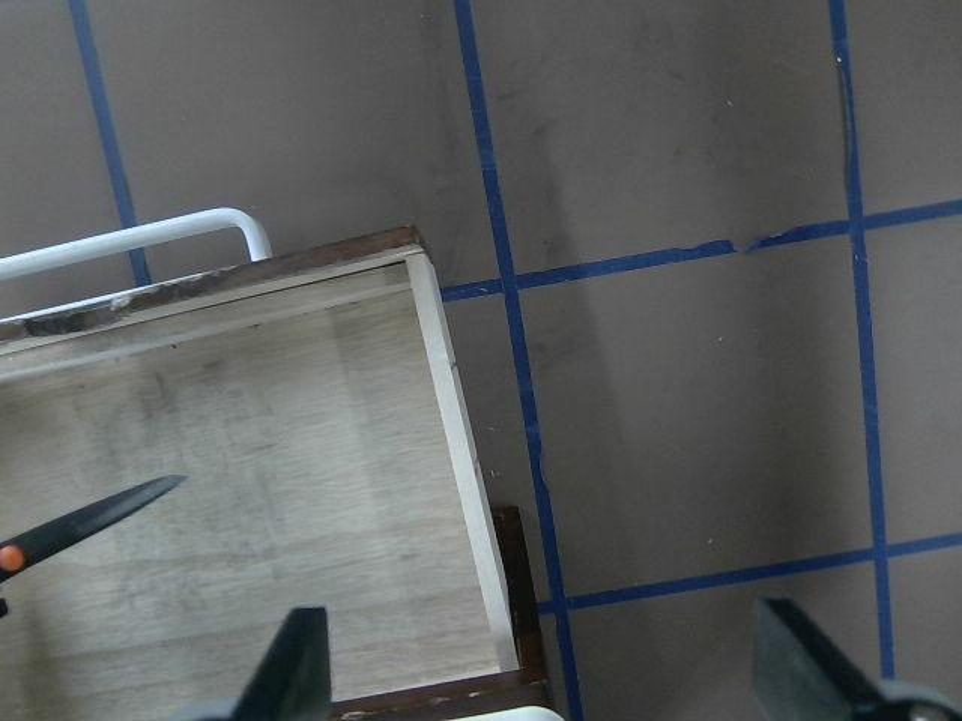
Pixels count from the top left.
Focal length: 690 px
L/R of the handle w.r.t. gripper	left
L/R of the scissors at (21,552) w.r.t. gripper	left
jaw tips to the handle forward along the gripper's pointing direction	7 inches
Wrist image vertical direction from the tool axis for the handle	up
